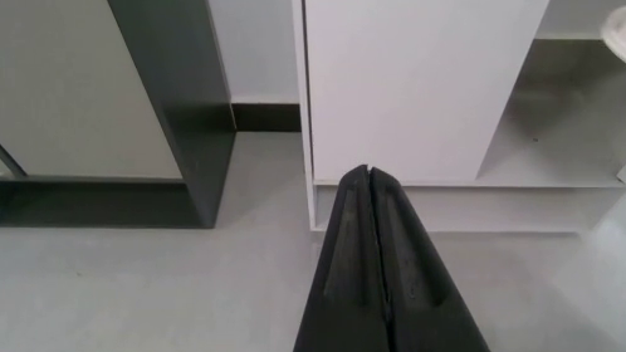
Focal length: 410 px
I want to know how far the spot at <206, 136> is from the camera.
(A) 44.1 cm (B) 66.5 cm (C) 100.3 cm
(B) 66.5 cm
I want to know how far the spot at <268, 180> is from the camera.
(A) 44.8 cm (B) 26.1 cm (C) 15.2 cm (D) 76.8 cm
(D) 76.8 cm
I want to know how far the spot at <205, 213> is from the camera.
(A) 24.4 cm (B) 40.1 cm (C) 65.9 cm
(C) 65.9 cm
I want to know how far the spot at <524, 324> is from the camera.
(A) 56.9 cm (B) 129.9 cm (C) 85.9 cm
(A) 56.9 cm
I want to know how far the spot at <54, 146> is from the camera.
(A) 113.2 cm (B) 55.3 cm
(B) 55.3 cm
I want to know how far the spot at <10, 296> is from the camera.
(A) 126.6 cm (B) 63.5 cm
(B) 63.5 cm
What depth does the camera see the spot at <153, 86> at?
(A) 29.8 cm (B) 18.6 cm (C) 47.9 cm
(C) 47.9 cm
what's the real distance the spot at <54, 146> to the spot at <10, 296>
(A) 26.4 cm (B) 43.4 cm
(A) 26.4 cm
